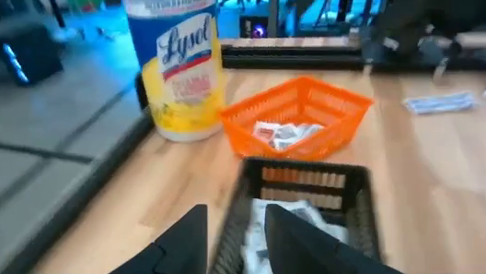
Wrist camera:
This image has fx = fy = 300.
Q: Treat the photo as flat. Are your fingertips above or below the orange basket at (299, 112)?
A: below
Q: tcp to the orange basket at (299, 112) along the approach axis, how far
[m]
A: 0.341 m
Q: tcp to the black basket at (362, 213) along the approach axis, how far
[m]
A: 0.120 m
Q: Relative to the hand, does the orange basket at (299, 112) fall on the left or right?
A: right
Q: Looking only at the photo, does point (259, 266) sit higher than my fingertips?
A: no
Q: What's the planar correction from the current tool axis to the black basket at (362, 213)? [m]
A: 0.114 m right; 0.063 m down
